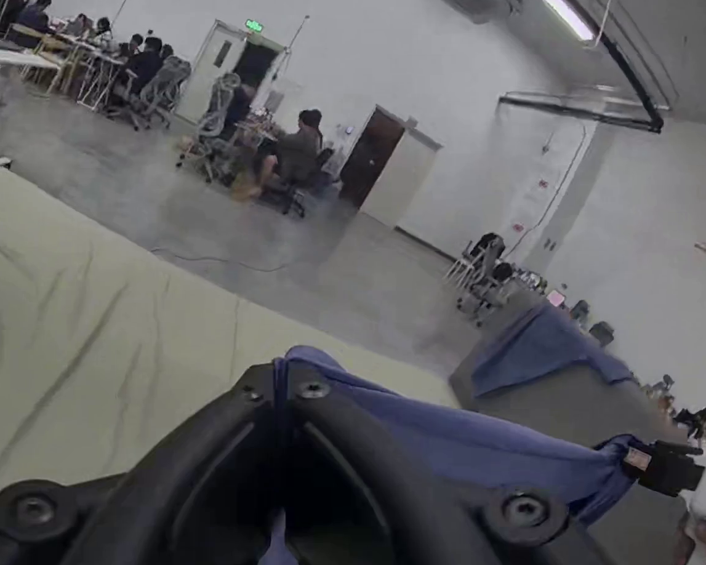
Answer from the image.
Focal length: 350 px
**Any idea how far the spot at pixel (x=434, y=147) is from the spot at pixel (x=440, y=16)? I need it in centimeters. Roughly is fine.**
277 cm

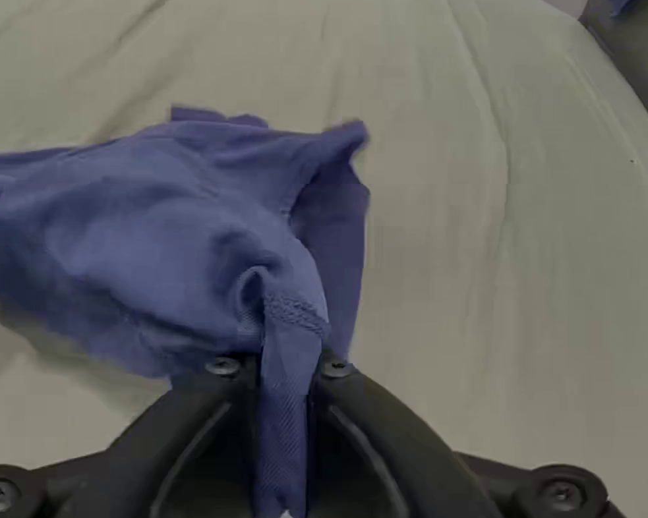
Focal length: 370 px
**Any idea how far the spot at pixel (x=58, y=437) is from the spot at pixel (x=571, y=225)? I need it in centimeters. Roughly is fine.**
45 cm

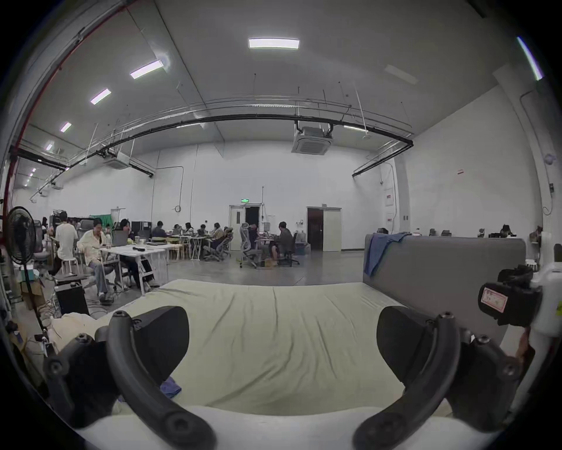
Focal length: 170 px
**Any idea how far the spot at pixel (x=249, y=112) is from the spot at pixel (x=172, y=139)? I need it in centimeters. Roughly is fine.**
430 cm

